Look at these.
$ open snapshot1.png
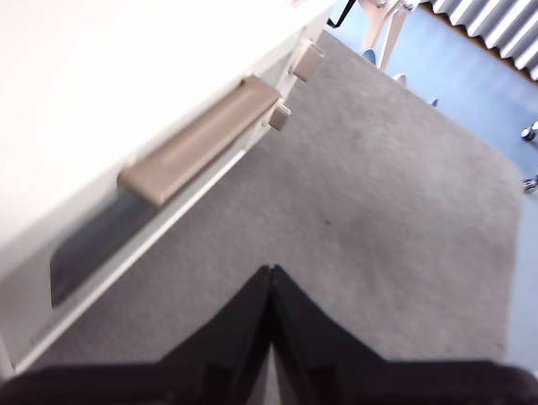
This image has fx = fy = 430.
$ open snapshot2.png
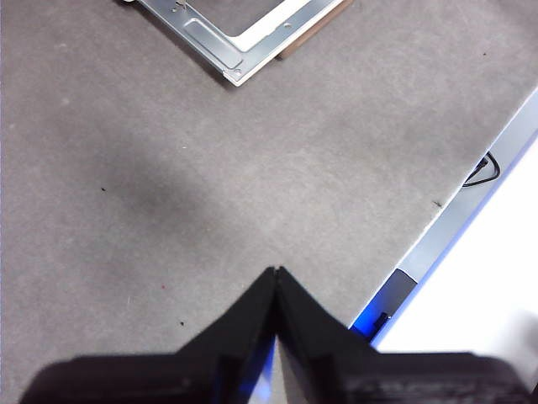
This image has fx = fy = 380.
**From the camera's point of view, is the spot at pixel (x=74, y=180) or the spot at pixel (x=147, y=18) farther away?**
The spot at pixel (x=147, y=18).

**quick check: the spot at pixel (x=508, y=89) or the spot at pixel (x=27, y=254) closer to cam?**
The spot at pixel (x=27, y=254).

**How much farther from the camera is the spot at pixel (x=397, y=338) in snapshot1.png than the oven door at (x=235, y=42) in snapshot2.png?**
8 cm.

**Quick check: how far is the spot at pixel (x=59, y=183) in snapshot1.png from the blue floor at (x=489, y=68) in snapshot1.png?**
312 cm.

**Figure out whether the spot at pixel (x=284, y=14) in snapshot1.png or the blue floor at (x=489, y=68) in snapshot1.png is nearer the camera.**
The spot at pixel (x=284, y=14) in snapshot1.png.

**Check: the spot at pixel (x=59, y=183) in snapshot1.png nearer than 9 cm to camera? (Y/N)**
N.

